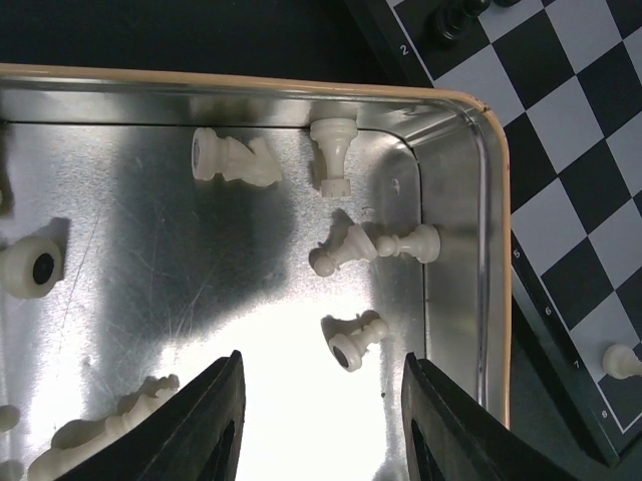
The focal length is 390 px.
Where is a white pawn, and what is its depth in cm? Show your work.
Location: (422, 245)
Edges: (376, 244), (439, 244)
Apparent size = 439 - 376 = 63 px
Real size: about 2.5 cm
Depth = focal length * real size / apparent size = 390 * 2.5 / 63 = 15.5 cm
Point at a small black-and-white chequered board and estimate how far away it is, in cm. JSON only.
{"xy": [554, 64], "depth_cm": 16.8}
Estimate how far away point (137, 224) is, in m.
0.140
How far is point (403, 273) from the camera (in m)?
0.167
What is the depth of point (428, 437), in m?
0.078
